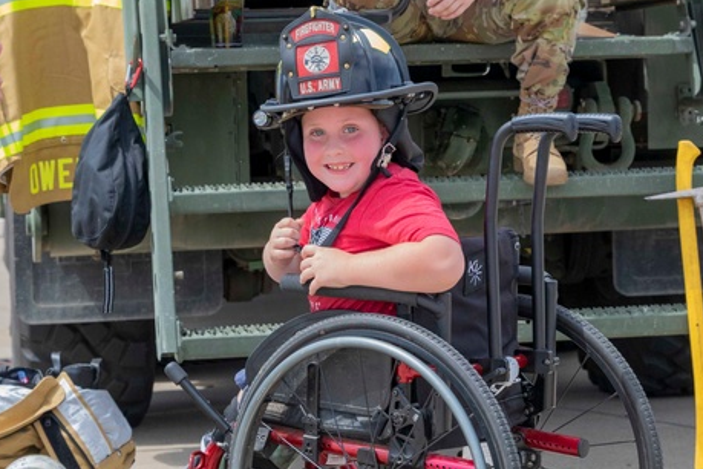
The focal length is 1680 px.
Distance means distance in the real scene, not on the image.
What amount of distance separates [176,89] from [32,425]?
1.27 meters

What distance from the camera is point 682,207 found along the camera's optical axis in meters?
4.78

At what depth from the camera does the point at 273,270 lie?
387 centimetres

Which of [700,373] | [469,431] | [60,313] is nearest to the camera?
[469,431]

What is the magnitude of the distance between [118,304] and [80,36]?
91 centimetres

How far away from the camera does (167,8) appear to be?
17.6 ft

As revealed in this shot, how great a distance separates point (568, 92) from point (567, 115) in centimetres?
205

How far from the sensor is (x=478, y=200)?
5.03 metres

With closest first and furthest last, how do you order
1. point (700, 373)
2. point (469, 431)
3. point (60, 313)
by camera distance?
point (469, 431), point (700, 373), point (60, 313)

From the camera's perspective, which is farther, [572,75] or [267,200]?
[572,75]

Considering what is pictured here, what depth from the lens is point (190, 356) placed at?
475 cm

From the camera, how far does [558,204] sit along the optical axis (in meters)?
5.37

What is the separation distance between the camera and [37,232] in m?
5.50

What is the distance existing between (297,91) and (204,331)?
1.44 m

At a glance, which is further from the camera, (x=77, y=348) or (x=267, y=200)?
(x=77, y=348)

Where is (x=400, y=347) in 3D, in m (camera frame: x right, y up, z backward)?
(0.10, -0.22, -3.39)

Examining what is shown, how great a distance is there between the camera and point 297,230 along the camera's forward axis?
3841 millimetres

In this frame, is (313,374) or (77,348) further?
(77,348)

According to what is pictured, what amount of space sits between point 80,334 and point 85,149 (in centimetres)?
117

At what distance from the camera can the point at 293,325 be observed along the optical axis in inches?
143

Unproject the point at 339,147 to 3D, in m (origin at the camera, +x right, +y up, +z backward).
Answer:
(-0.03, 0.19, -3.64)

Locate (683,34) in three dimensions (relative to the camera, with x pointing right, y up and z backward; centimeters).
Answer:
(109, 65, -551)

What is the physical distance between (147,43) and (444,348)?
2125 mm
